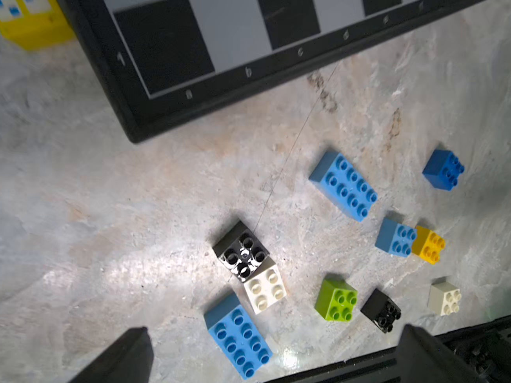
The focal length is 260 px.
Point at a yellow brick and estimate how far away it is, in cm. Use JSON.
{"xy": [428, 245], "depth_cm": 30.2}
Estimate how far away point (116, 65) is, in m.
0.136
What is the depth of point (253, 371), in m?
0.225
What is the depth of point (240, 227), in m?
0.212
